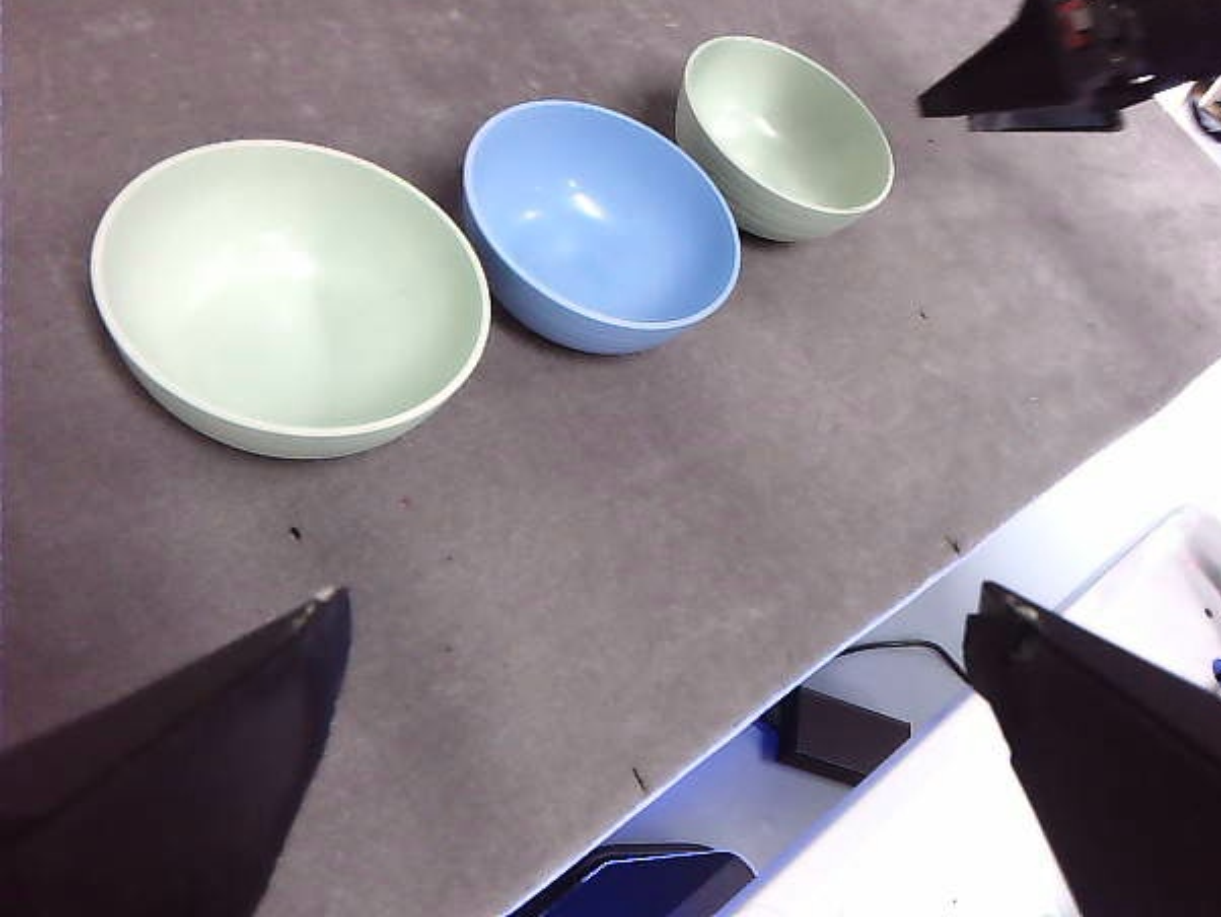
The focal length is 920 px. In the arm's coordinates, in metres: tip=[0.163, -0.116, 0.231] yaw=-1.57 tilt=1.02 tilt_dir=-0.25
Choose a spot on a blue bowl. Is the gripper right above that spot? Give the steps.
Blue bowl: at (605, 238)
Where the gripper would land: (402, 907)
Gap right in the picture: about 0.053 m
Gap up in the picture: about 0.315 m
Picture right, in the arm's axes = (cos(yaw), sin(yaw)) = (cos(-1.57), sin(-1.57)) = (0.001, -1.000)
Picture up, in the arm's axes = (-sin(yaw), cos(yaw)) = (1.000, 0.001)
Move = gap right * picture right + gap up * picture up = 0.053 * (0.001, -1.000) + 0.315 * (1.000, 0.001) = (0.315, -0.053) m
New position = tip + move = (0.163, -0.116) + (0.315, -0.053) = (0.478, -0.169) m
Length of the move = sqrt(0.315^2 + (-0.053)^2) = 0.319 m
Lined up (within 0.02 m)? 0.319 >= 0.02, so no
